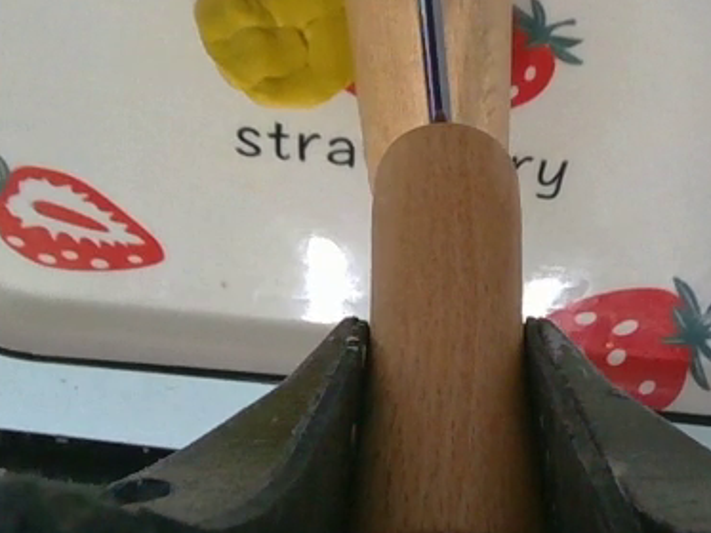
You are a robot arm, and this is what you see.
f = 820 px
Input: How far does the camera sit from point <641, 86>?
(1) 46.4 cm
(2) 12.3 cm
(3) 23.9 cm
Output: 3
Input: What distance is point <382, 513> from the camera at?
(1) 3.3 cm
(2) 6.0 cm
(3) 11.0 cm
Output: 3
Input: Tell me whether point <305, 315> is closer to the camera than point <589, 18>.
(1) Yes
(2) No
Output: 2
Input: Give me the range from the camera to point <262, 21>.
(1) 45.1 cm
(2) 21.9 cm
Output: 2
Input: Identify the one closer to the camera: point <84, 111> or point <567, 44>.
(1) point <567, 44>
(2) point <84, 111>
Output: 1
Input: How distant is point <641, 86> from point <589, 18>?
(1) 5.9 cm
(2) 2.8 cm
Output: 2
